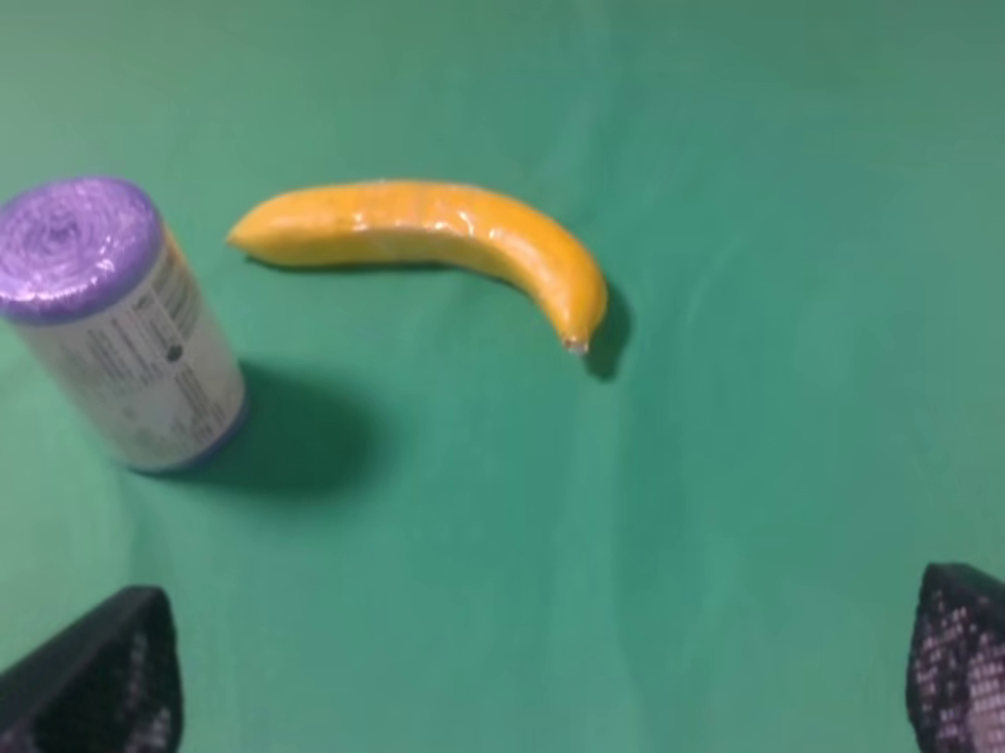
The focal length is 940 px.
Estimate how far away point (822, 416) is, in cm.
40.1
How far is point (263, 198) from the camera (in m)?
0.49
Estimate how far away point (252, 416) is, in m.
0.41
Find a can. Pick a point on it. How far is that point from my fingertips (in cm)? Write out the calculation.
Where the fingertips would meet: pixel (535, 625), depth ≈ 12.0 cm
Can: pixel (118, 325), depth ≈ 32.3 cm
Forward = object depth - fingertip depth = 32.3 - 12.0 = 20.3 cm
Right of the fingertips ≈ -13.3 cm
Down from the fingertips ≈ -5.0 cm
Total distance = √(forward² + right² + down²) = √(20.3² + (-13.3)² + (-5.0)²) = 24.8 cm
